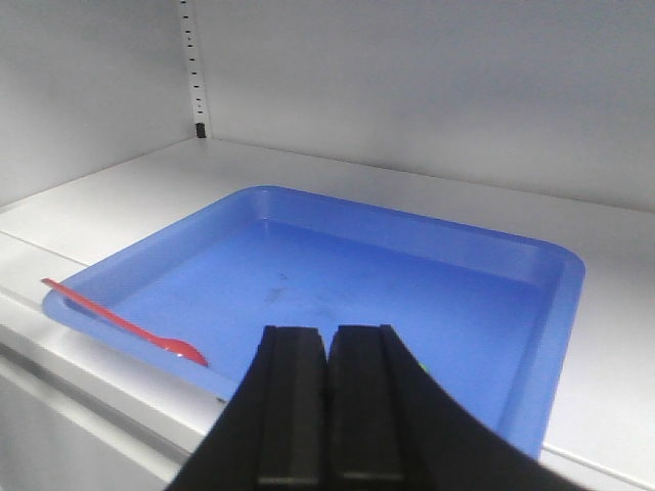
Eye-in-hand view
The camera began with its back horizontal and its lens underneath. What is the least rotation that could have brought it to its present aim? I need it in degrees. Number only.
62
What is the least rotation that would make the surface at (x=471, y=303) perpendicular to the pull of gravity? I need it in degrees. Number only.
0
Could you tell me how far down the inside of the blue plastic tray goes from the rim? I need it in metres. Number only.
0.03
